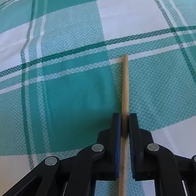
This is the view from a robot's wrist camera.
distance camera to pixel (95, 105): 5 inches.
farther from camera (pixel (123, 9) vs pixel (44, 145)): Pixel (123, 9).
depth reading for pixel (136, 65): 5 inches.
